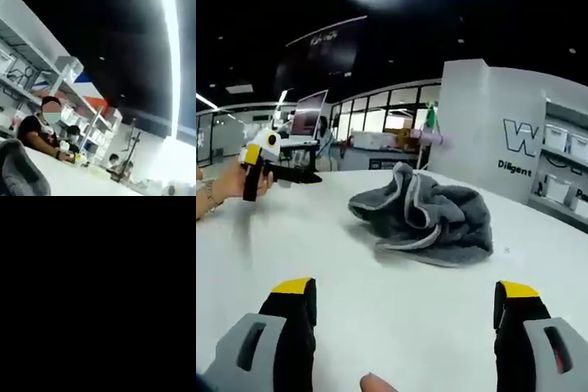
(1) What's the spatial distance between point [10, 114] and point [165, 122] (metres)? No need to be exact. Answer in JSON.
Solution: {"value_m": 4.6}
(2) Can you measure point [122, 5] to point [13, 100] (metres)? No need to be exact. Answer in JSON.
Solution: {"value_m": 2.3}
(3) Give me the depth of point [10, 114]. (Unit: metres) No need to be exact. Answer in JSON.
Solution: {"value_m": 2.3}
